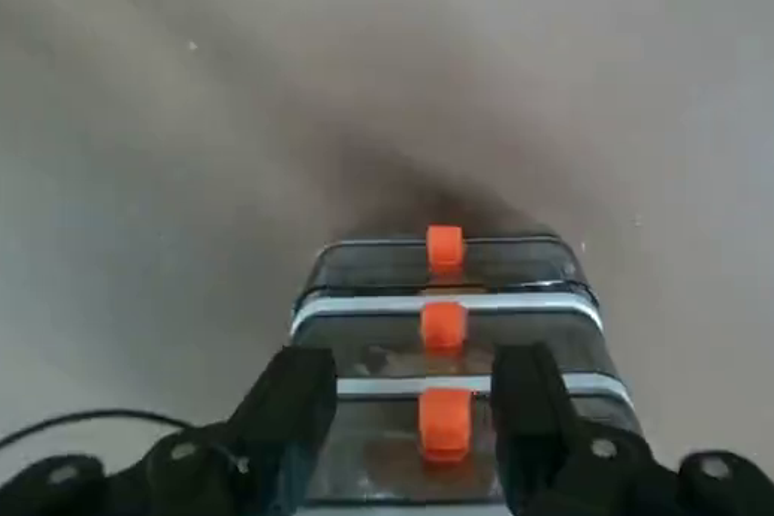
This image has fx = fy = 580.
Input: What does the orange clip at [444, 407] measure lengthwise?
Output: Based on the photo, the length of the orange clip at [444, 407] is estimated at 2.2 cm.
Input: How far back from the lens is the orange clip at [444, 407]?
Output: Looking through the camera, the orange clip at [444, 407] is about 16.8 cm away.
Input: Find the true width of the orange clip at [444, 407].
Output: In reality, the orange clip at [444, 407] is 1.5 cm wide.
